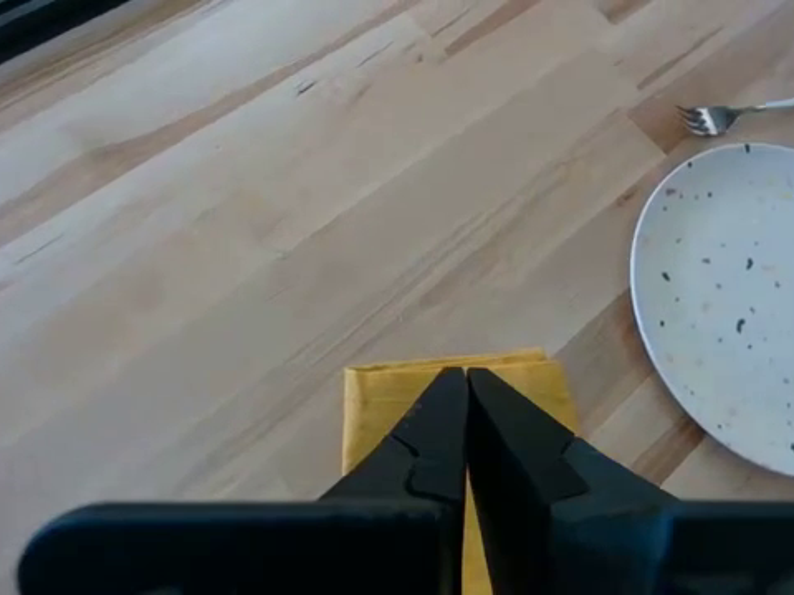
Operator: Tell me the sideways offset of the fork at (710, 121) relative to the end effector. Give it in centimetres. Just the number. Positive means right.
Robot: 17.8
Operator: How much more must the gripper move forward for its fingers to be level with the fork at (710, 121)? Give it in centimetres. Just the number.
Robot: 27.7
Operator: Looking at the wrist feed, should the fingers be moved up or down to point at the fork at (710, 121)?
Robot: up
